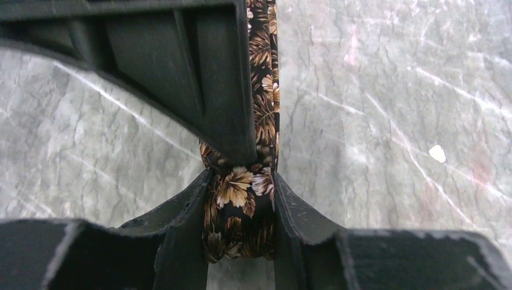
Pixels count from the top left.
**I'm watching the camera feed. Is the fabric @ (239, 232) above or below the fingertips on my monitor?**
In the photo, the fabric @ (239, 232) is below the fingertips.

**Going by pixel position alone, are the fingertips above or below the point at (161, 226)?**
The fingertips appear above the point at (161, 226) in the 2D image.

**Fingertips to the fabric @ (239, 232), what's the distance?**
Around 1.7 inches, I'd say.

